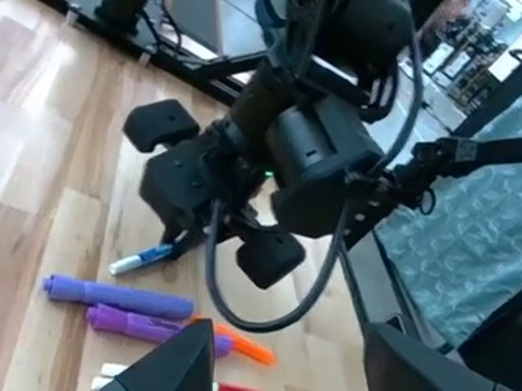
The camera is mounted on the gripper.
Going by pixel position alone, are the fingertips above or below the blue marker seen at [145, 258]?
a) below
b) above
a)
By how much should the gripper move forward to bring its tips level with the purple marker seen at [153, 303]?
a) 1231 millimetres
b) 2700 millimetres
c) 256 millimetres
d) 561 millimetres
c)
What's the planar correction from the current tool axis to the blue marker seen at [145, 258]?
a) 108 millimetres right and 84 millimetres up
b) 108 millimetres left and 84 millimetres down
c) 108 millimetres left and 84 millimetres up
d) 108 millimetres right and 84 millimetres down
b)
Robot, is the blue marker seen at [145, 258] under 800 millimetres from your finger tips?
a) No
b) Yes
b)
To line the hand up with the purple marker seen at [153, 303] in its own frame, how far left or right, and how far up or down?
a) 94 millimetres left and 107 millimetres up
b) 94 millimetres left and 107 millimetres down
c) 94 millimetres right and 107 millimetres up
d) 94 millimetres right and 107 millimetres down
b)
